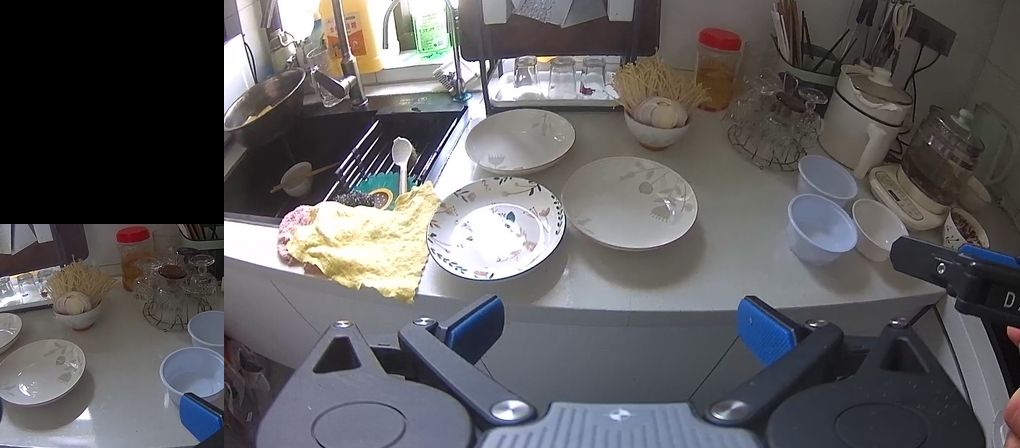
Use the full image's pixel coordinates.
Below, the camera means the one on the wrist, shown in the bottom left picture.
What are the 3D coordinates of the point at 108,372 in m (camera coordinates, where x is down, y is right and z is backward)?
(0.071, -0.006, -0.531)

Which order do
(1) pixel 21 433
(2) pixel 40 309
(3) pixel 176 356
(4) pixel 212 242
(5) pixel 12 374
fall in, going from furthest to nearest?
(2) pixel 40 309 > (4) pixel 212 242 > (5) pixel 12 374 > (3) pixel 176 356 > (1) pixel 21 433

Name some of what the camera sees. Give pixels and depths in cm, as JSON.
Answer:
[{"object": "leaf-pattern plate", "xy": [40, 371], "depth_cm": 54.7}]

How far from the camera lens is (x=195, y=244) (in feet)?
2.192

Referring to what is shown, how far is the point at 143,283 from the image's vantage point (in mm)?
612

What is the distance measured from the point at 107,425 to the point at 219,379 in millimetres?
204

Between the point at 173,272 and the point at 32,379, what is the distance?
35.9 centimetres

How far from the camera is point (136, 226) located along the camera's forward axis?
0.748 m

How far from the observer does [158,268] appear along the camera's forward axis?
57.1 centimetres

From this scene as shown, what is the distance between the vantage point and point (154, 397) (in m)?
0.466

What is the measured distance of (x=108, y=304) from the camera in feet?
2.431

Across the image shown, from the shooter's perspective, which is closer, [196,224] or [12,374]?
[12,374]

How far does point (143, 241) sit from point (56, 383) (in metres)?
0.439

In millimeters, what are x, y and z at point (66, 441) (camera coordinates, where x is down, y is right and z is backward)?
(169, -70, -413)

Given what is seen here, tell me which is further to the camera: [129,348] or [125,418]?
[129,348]

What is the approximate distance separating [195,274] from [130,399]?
325 millimetres

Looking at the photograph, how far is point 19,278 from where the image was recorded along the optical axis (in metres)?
0.771

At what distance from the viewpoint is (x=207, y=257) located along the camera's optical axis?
1.926 feet
